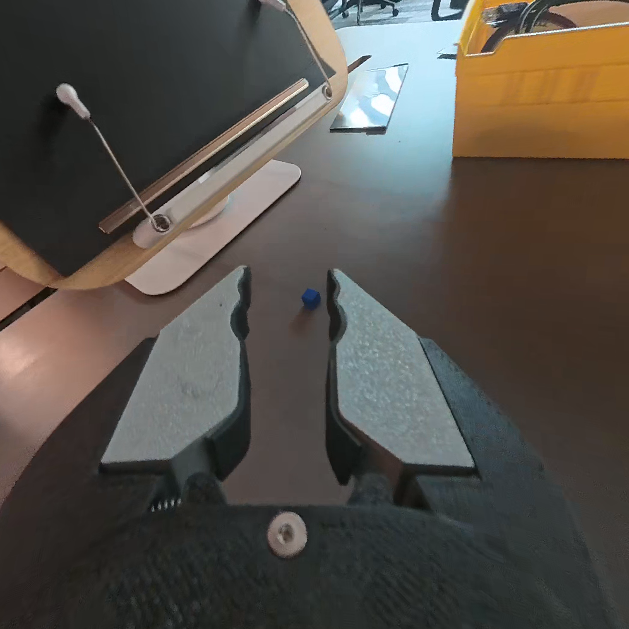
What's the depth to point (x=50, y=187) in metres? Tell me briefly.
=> Depth: 0.180 m.
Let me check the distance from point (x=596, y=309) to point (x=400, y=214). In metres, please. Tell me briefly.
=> Estimated: 0.158 m.
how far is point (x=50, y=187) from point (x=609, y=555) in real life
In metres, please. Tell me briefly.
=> Roughly 0.331 m in a straight line.
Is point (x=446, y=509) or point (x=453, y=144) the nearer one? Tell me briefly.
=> Point (x=446, y=509) is closest.
